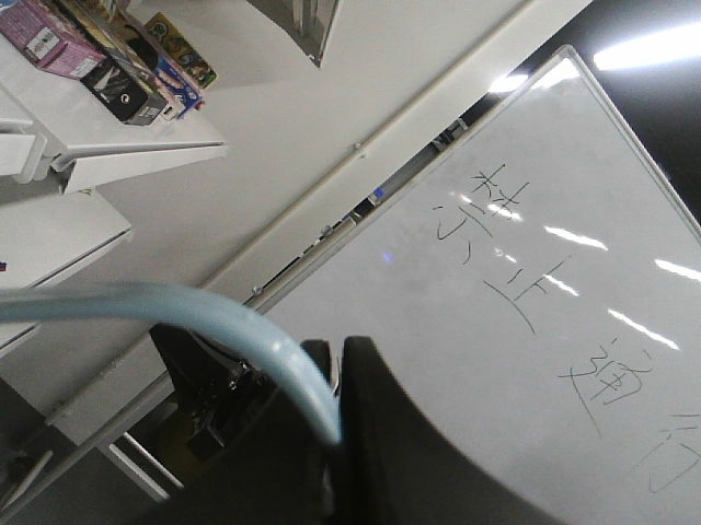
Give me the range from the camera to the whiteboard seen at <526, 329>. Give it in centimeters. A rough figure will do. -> The depth is 111 cm.
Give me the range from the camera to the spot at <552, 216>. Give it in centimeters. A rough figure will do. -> The depth is 108 cm.
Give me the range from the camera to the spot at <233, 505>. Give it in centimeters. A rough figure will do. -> The depth is 6 cm.
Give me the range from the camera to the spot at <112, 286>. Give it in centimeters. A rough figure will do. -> The depth is 8 cm.
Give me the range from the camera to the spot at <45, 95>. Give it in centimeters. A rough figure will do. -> The depth is 43 cm.
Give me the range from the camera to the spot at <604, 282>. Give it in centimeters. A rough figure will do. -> The depth is 110 cm.
